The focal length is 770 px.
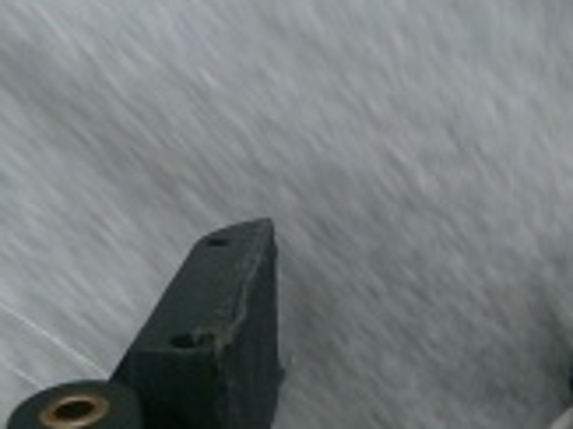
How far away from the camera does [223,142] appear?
0.135 m

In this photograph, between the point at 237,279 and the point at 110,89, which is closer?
the point at 237,279

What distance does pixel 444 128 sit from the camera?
131mm

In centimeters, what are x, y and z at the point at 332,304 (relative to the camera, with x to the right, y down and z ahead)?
(0.7, 1.4, 11.8)

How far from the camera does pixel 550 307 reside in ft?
0.339

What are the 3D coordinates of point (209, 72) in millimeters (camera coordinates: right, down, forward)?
(-13, -25, 142)

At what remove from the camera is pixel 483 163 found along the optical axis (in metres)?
0.123

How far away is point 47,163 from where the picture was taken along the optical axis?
0.137m

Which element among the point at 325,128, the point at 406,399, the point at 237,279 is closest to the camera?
the point at 237,279

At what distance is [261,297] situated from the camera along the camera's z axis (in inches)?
3.43

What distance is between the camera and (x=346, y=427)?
109mm

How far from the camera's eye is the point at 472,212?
117 mm

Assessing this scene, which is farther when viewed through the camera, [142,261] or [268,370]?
[142,261]

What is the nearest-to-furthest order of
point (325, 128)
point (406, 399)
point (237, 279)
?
point (237, 279) → point (406, 399) → point (325, 128)

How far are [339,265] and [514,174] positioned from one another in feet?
0.102

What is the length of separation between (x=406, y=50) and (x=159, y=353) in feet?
0.284

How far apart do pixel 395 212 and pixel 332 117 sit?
22mm

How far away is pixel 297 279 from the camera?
12.1cm

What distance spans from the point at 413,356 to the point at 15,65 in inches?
3.61

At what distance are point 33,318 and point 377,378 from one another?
0.054 m

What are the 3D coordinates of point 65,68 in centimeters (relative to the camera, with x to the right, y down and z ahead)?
(-4.0, -2.7, 14.7)

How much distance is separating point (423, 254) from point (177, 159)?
0.045 m
